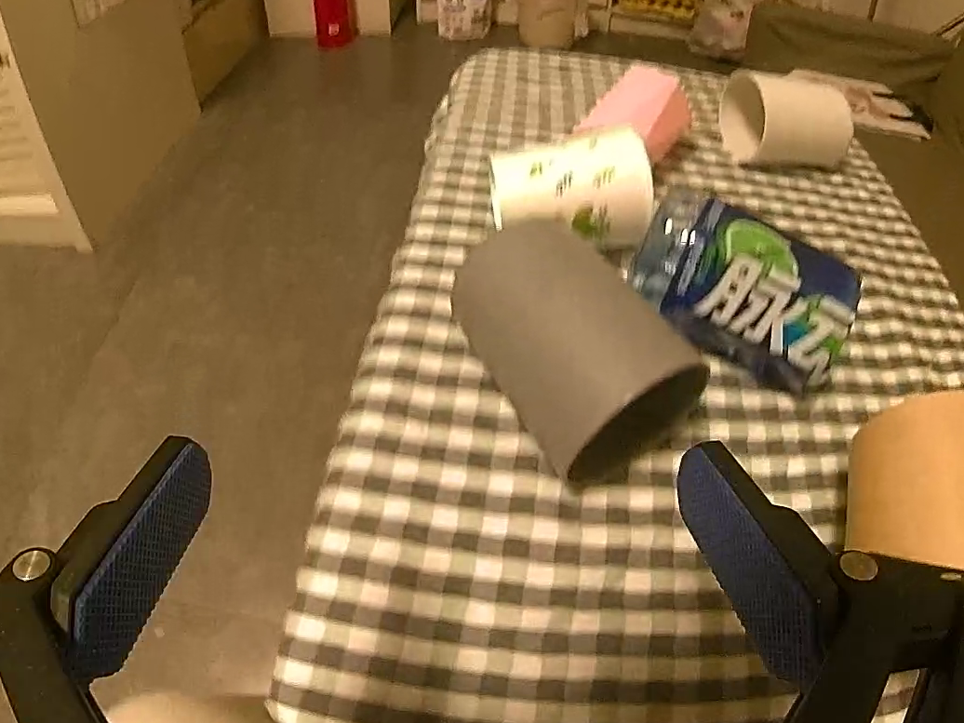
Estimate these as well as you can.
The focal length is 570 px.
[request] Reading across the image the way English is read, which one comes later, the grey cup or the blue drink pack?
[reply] The blue drink pack
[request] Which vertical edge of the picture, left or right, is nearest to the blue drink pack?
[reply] Right
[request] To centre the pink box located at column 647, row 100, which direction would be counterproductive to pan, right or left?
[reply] Left
